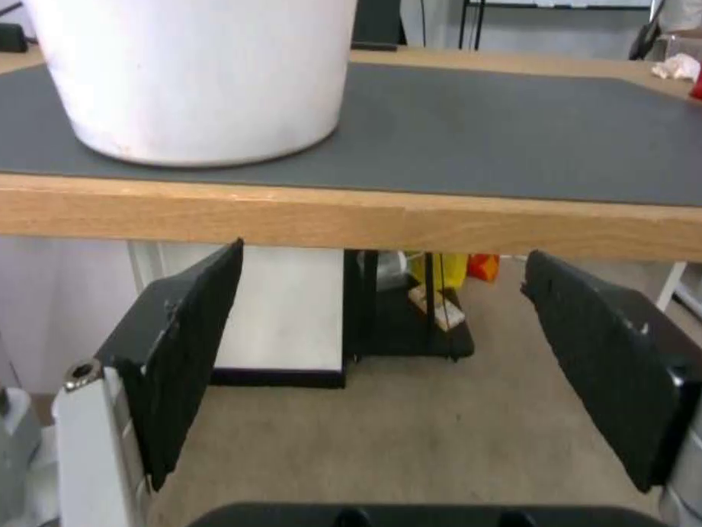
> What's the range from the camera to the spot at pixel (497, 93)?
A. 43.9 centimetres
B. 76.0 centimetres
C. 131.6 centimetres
A.
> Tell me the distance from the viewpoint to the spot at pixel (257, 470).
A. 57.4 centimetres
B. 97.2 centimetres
B.
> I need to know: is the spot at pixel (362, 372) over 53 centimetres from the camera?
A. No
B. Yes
B.
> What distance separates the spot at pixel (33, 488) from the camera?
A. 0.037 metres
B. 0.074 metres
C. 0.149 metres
B.
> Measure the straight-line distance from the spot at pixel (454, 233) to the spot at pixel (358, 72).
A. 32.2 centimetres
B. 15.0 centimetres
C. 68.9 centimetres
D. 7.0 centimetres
A.
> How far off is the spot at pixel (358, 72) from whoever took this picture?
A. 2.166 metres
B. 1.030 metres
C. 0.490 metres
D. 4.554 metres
C.
